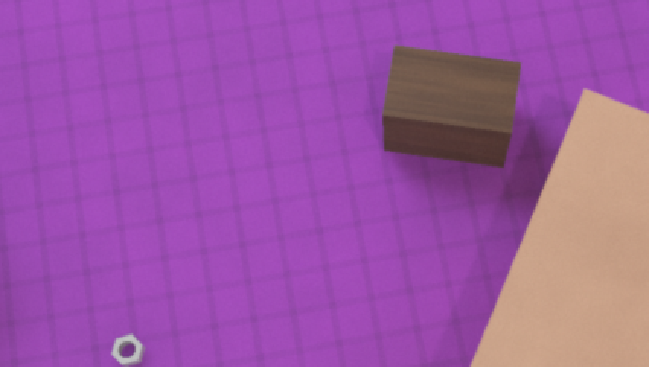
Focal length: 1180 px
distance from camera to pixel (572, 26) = 612 millimeters
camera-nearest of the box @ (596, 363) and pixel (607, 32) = The box @ (596, 363)
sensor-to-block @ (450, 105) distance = 551 millimeters
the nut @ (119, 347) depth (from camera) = 567 millimeters
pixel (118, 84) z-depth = 617 millimeters
